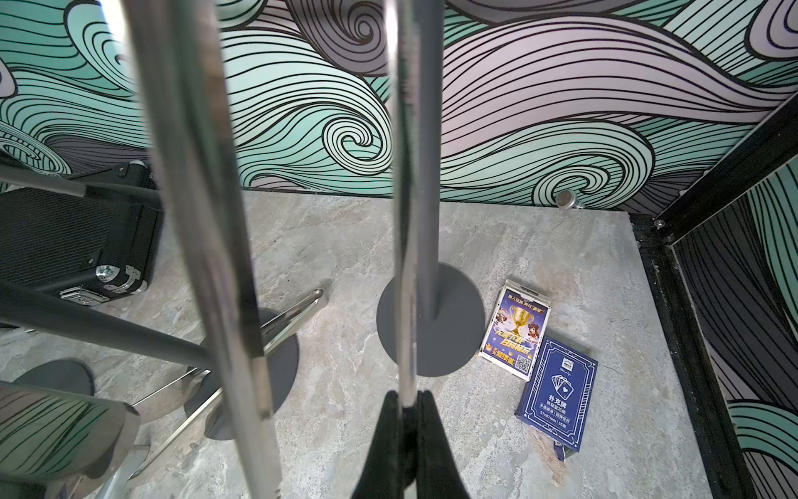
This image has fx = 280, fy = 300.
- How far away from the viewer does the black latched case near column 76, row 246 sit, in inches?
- about 15.0 in
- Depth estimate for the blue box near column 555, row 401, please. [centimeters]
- about 30.3 cm
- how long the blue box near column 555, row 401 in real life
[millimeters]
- about 91 mm
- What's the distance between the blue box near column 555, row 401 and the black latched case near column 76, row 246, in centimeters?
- about 63.5 cm
